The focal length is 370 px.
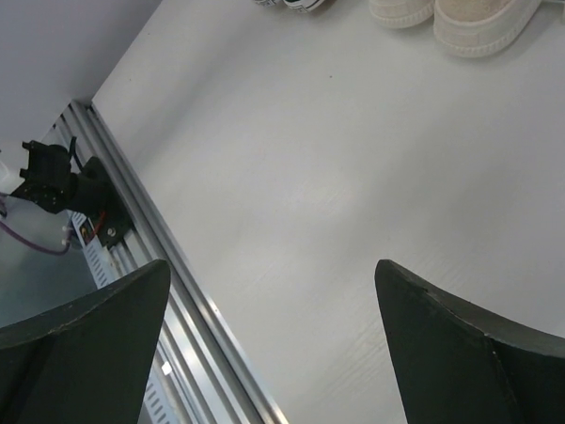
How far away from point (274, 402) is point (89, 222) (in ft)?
1.50

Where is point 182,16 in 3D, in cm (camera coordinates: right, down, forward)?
(-18.2, -35.8, 67.3)

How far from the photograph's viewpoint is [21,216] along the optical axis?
31.09 inches

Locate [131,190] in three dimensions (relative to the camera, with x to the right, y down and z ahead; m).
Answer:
(-0.256, -0.036, 0.620)

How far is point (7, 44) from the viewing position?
0.68 metres

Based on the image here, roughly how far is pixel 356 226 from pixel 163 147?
36.6 cm

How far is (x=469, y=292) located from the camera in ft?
1.09

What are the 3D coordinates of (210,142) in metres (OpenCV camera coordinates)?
(-0.108, -0.104, 0.553)

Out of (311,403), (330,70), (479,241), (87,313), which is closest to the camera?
(87,313)

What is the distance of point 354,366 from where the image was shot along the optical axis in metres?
0.36

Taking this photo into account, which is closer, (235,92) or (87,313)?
(87,313)

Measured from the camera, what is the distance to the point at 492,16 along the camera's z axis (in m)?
0.31

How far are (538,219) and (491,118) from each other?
0.11 metres

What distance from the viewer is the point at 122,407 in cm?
10.2

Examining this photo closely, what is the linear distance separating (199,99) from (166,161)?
0.11 metres

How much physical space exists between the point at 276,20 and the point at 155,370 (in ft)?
1.73

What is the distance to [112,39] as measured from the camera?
772 mm

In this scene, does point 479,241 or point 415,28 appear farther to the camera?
point 415,28

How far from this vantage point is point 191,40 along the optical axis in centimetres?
64.2

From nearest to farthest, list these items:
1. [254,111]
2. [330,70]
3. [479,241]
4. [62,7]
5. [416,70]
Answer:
[479,241]
[416,70]
[330,70]
[254,111]
[62,7]

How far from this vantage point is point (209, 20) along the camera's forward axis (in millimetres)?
629

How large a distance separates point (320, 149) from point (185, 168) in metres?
0.23

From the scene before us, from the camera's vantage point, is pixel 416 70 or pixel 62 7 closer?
pixel 416 70
